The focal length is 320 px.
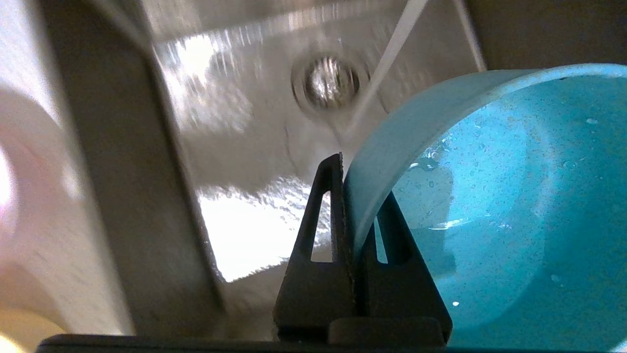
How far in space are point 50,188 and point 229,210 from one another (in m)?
0.217

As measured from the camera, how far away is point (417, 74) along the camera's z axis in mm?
479

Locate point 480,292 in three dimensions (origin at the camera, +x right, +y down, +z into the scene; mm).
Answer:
(80, 54, 153)

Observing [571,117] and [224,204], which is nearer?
[571,117]

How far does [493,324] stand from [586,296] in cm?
3.9

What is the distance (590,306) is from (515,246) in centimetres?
3.5

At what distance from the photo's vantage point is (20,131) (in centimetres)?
23.0

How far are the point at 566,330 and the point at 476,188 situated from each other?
68 millimetres

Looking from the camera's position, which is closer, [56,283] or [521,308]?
[521,308]

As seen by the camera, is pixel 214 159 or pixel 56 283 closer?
pixel 56 283

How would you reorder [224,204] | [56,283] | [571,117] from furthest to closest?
[224,204]
[56,283]
[571,117]

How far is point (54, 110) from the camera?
0.772 feet

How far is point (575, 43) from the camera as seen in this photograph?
36.1cm

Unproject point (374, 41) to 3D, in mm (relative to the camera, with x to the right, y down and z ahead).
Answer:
(88, -207, 470)

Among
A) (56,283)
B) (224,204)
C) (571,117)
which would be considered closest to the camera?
(571,117)

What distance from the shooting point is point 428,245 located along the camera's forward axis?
0.160m

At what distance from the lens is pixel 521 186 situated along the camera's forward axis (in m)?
0.152

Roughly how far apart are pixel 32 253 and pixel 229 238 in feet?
0.728

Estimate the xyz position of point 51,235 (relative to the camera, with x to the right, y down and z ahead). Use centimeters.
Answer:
(-18.9, 3.9, 22.6)

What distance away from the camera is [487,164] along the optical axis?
5.84 inches

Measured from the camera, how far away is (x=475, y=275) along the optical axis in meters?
0.156

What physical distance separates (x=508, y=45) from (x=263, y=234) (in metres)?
0.421

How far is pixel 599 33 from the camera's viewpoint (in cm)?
33.9
